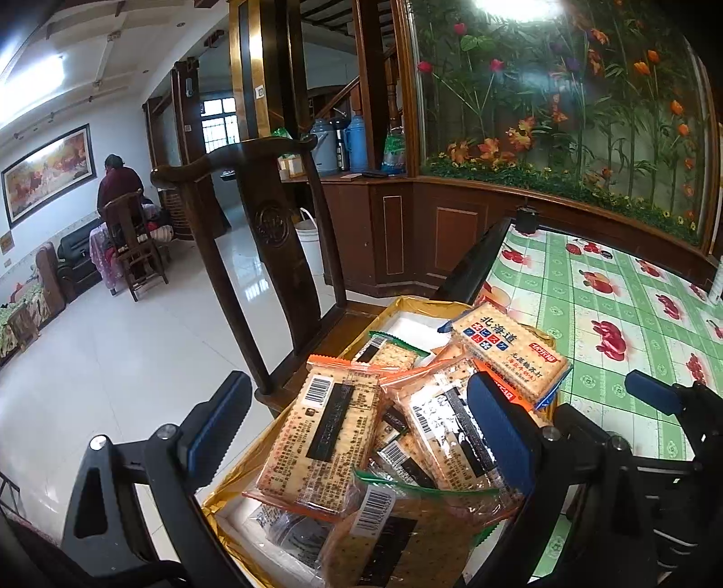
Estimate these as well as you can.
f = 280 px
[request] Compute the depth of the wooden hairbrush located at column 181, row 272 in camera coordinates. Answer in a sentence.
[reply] I can't find the wooden hairbrush in this picture.
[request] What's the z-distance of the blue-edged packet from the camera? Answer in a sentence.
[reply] It's 196 millimeters away.
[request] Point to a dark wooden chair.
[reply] column 253, row 213
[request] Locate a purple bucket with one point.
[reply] I can't tell, because I don't see any purple bucket.
